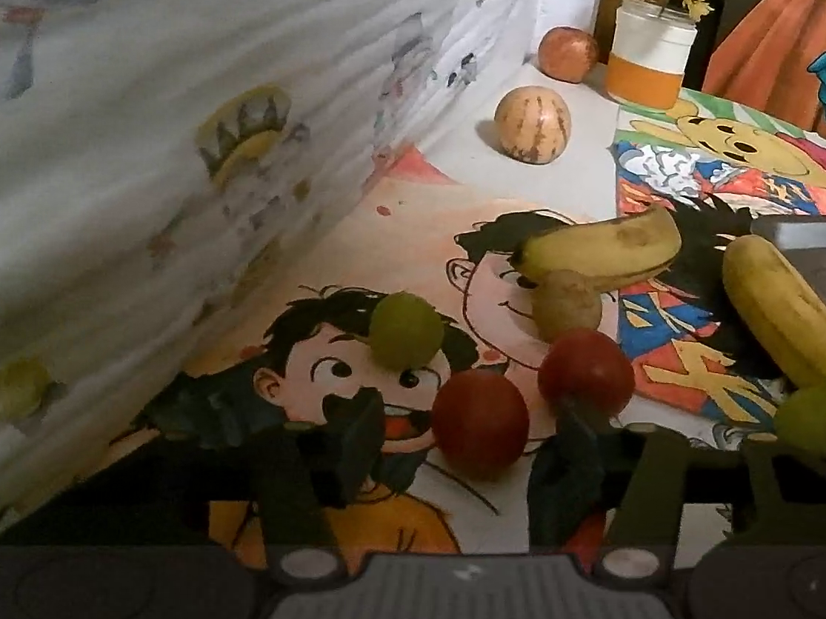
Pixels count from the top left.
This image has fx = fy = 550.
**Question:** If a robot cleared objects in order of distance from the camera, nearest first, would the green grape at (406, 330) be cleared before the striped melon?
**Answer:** Yes

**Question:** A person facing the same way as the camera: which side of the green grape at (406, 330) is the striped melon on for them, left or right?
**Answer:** Right

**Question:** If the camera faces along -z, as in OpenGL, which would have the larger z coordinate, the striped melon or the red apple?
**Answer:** The striped melon

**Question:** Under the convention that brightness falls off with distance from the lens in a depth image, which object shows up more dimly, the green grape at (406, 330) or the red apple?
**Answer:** The red apple

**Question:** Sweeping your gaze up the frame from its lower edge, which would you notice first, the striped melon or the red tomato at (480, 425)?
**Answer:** The red tomato

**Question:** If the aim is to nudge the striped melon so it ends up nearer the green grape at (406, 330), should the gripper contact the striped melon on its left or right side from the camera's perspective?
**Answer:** Right

